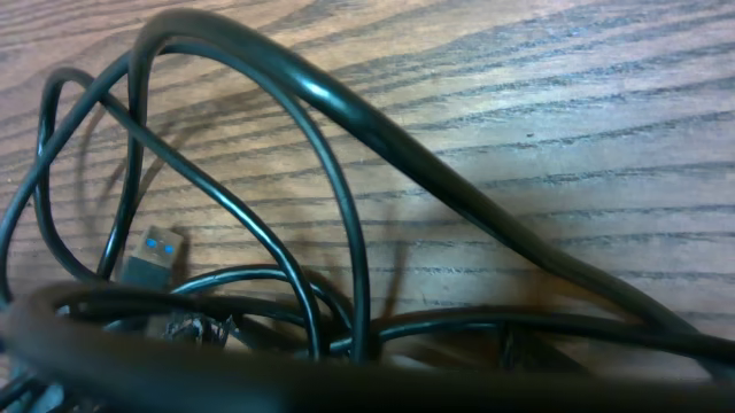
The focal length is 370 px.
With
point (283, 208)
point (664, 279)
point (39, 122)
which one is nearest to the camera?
point (664, 279)

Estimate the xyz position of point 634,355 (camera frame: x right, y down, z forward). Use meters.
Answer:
(0.065, 0.036, 0.088)

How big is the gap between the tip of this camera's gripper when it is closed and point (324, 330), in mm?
22

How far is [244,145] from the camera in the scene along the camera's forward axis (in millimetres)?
130

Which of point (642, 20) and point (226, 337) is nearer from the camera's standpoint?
point (642, 20)

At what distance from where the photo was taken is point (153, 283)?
0.134m

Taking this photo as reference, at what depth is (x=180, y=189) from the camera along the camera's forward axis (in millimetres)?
139

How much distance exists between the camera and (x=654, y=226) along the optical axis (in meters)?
0.088

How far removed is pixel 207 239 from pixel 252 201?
2.3 centimetres

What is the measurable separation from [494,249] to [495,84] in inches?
1.78

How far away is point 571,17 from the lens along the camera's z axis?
96mm

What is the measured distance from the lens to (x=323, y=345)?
0.108 meters

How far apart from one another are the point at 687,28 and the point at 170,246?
0.165m

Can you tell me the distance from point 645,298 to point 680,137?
0.039 metres

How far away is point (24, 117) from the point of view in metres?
0.175

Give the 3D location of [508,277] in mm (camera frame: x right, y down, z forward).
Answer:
(38, 19, 99)

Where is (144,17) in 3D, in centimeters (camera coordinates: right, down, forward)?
(-9.0, -7.6, 15.0)

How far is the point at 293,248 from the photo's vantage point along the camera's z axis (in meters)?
0.121

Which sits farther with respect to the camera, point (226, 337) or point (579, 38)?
point (226, 337)

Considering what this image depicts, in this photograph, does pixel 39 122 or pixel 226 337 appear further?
pixel 39 122

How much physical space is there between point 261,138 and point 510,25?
8.4 centimetres

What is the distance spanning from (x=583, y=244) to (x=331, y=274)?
0.070 metres

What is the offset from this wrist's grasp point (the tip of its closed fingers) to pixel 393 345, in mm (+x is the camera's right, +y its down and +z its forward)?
(9, 7, 14)

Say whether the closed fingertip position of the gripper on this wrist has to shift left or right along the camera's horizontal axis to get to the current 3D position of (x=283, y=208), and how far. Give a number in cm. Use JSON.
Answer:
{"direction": "left", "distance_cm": 2.7}

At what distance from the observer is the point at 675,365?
0.085 m

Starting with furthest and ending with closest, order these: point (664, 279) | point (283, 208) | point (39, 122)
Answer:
point (39, 122)
point (283, 208)
point (664, 279)
